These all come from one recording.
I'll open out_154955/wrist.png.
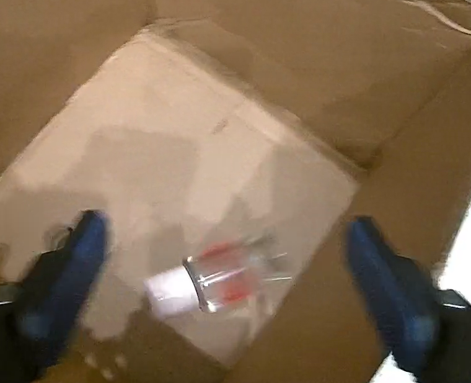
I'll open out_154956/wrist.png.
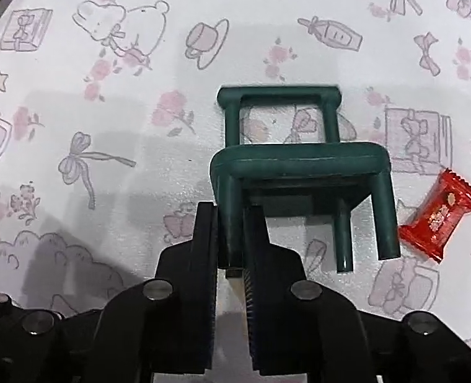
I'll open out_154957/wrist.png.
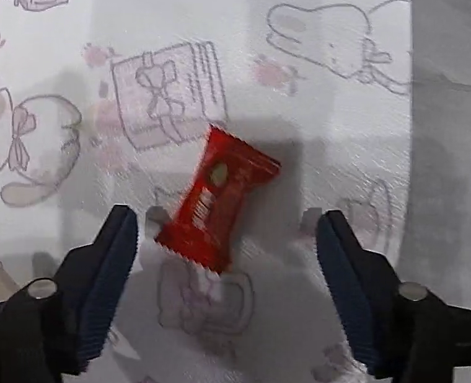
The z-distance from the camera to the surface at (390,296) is 79 mm.
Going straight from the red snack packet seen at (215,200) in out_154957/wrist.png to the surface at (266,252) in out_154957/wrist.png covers 27 mm.
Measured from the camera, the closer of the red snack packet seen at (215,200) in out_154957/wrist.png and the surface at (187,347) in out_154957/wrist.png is the red snack packet seen at (215,200) in out_154957/wrist.png.
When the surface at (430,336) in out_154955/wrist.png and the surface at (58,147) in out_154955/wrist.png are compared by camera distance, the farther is the surface at (58,147) in out_154955/wrist.png.
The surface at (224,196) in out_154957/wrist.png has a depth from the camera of 118 mm.
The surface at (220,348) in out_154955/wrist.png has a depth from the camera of 301 mm.
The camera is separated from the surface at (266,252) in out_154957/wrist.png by 129 mm.
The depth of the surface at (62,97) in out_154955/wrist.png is 310 mm.
